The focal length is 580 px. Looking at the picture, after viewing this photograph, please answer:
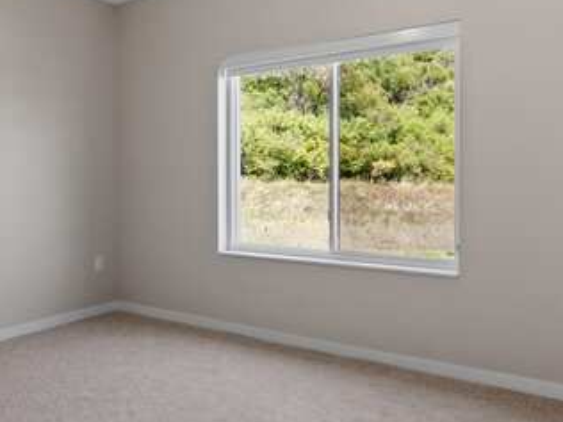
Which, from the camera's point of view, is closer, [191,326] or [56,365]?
[56,365]

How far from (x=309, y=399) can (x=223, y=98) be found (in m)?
2.23

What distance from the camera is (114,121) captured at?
186 inches

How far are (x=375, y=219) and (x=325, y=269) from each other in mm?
449

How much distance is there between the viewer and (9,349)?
12.3ft

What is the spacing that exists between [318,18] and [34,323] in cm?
291

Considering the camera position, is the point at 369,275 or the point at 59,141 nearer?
the point at 369,275

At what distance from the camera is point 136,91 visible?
461cm

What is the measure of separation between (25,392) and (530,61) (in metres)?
3.09

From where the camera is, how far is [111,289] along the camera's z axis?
188 inches

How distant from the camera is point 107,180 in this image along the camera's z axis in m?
4.69

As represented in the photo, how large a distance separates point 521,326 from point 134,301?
295 centimetres

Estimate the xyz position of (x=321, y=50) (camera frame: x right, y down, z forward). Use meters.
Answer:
(0.25, -1.02, 3.65)

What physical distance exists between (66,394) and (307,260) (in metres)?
1.62

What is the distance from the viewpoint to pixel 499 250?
3088mm

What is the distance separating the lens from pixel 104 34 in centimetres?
460

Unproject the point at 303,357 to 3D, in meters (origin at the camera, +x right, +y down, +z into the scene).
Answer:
(0.13, 0.89, 3.63)

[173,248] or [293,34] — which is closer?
[293,34]

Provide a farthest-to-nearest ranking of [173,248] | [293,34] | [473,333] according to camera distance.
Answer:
1. [173,248]
2. [293,34]
3. [473,333]

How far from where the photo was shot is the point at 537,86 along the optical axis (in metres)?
2.94

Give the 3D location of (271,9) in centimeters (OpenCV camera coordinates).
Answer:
(-7, -136, 385)

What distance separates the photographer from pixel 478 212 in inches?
124

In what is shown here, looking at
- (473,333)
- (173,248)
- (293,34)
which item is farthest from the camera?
(173,248)
